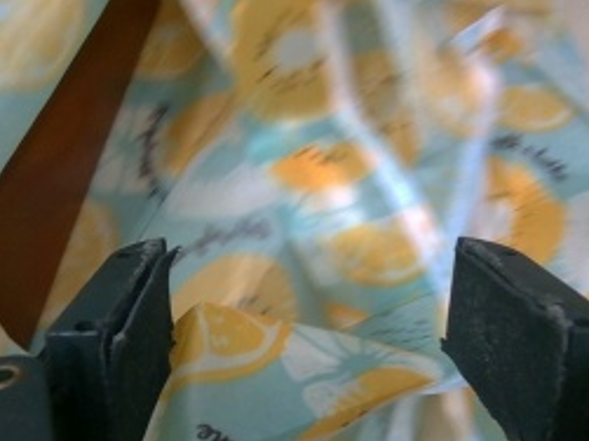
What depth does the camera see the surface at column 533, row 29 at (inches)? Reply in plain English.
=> From where the picture was taken, the surface at column 533, row 29 is about 8.3 in away.
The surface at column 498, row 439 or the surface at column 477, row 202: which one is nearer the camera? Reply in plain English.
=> Out of the surface at column 498, row 439 and the surface at column 477, row 202, closest to the camera is the surface at column 498, row 439.
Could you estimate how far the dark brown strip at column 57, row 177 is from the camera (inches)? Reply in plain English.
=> The z-distance from the camera to the dark brown strip at column 57, row 177 is 6.7 in.
